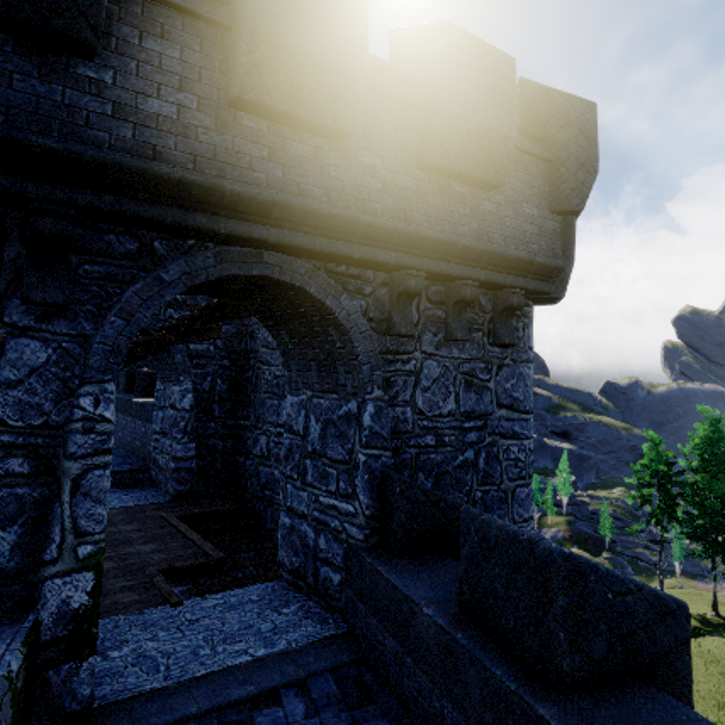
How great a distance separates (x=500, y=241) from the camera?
7.66 meters

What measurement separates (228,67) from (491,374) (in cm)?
541

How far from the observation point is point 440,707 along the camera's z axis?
4663 mm

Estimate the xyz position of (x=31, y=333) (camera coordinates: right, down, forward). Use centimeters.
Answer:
(-290, -28, 496)

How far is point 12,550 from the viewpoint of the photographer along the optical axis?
492cm

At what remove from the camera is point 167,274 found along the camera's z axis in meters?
5.50

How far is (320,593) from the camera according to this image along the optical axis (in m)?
7.50

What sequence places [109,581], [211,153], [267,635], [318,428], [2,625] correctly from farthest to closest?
1. [109,581]
2. [318,428]
3. [267,635]
4. [211,153]
5. [2,625]

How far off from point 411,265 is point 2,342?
4344 millimetres

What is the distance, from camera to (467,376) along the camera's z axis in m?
7.94

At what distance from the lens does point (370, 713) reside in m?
5.28

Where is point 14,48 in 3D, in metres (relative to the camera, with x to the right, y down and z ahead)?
(-2.84, -2.59, 4.43)

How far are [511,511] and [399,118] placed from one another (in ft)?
19.5

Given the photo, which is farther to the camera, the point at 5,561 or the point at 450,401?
the point at 450,401

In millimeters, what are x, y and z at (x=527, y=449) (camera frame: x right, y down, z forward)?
(2645, 1344, 8647)

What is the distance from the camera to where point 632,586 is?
12.7 feet

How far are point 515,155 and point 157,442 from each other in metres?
11.5

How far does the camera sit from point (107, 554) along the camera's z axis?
951cm

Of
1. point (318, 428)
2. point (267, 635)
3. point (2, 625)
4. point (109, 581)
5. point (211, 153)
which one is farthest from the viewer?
point (109, 581)

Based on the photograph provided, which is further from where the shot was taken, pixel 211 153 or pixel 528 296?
pixel 528 296

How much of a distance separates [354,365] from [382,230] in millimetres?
1747

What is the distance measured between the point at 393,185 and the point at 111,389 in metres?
3.89

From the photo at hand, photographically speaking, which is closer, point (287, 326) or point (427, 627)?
point (427, 627)
